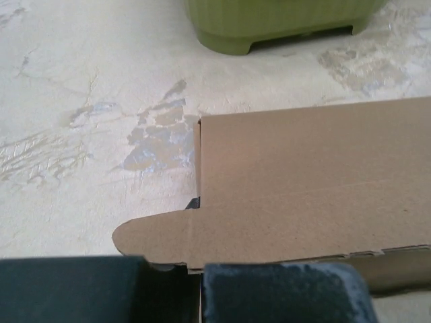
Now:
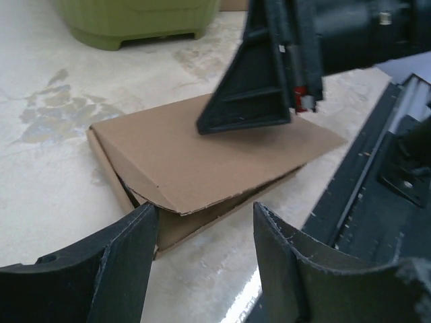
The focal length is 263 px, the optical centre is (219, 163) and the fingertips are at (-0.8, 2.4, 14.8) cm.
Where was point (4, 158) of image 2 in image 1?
[101, 187]
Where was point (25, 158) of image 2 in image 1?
[121, 190]
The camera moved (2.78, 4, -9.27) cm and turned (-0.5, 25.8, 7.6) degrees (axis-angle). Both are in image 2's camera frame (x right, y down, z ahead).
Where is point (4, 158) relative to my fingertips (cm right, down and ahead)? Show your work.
Match in image 1: (101, 187)
Lens distortion: small
Without the rotation = (101, 187) rotated by (0.5, -25.8, -7.6) degrees = (-86, 226)
Shift in x = -86 - 4 = -90 px
Pixels from centre = -86 - 219 = -305 px
Depth = (focal length * move right - pixels from centre * move ahead) / shift = (263 * 2.78 - (-305) * (-9.27)) / (-90) = (731.14 - 2827.35) / (-90) = -2096.21 / (-90) = 23.3 cm
Right of the camera: about -19.4 cm
Down from the camera: about -0.5 cm
From the fingertips = (right, down, depth) - fingertips = (-19.4, -0.5, 23.3) - (-0.8, 2.4, 14.8) = (-18.6, -2.9, 8.5) cm
Between the fingers? no
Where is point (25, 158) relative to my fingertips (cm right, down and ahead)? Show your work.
Match in image 1: (121, 190)
Lens distortion: small
Without the rotation = (121, 190) rotated by (0.5, -25.8, -7.6) degrees = (-48, 224)
Shift in x = -48 - 25 = -73 px
Pixels from centre = -48 - 219 = -267 px
Depth = (focal length * move right - pixels from centre * move ahead) / shift = (263 * 2.78 - (-267) * (-9.27)) / (-73) = (731.14 - 2475.09) / (-73) = -1743.95 / (-73) = 23.9 cm
Right of the camera: about -17.8 cm
Down from the camera: about -0.5 cm
From the fingertips = (right, down, depth) - fingertips = (-17.8, -0.5, 23.9) - (-0.8, 2.4, 14.8) = (-17.0, -2.9, 9.1) cm
Between the fingers? no
